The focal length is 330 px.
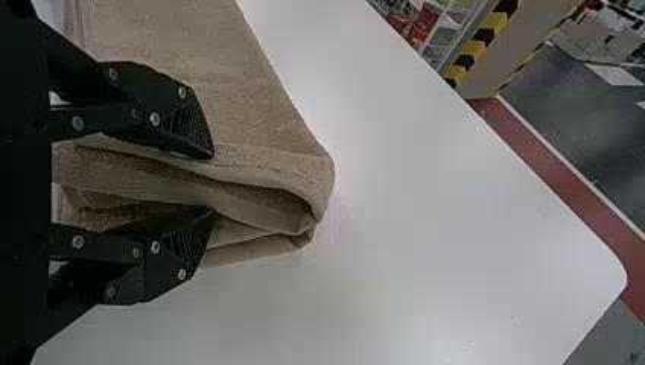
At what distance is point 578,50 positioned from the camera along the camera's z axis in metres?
5.62

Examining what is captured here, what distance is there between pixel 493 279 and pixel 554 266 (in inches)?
4.04

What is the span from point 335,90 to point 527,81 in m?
4.14

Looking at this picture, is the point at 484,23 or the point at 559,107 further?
the point at 559,107

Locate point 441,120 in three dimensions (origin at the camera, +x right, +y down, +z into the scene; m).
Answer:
(0.162, -0.085, 0.467)

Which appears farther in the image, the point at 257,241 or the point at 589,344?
the point at 589,344

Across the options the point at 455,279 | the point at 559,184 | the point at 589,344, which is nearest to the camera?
the point at 455,279

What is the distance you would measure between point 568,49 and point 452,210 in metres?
6.93

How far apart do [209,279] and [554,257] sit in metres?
0.36

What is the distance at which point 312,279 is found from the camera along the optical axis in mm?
240

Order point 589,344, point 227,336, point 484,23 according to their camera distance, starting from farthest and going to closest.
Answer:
point 484,23
point 589,344
point 227,336

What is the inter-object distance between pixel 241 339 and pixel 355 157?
207mm

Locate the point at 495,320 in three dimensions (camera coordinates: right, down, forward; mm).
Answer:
(142, 118, 278)

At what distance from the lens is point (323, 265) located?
25.1cm

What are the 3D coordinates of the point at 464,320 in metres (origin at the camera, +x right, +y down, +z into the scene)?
(0.111, 0.113, 0.267)

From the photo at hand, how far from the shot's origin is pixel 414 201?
0.34 m

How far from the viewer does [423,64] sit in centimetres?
57.3

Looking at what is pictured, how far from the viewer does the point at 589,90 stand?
4.51 meters

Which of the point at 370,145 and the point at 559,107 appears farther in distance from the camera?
the point at 559,107

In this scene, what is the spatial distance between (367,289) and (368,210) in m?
0.08

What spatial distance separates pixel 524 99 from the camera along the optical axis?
3298 millimetres

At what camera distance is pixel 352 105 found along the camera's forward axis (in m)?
0.41

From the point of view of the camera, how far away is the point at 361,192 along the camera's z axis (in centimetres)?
31.5
